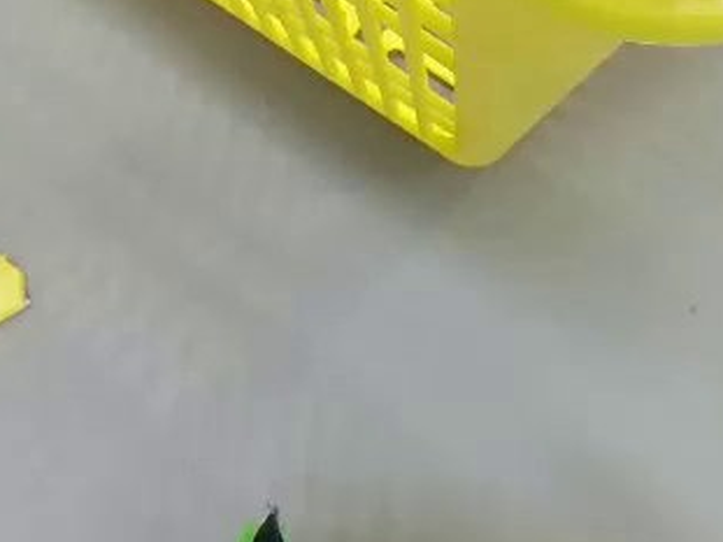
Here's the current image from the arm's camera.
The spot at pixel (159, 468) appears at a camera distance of 25 centimeters.
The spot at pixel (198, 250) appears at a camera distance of 26 centimeters.
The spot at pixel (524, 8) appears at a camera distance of 12 centimeters.
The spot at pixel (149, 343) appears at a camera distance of 26 centimeters.
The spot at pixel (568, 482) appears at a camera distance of 24 centimeters.
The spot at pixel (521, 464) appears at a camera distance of 25 centimeters.
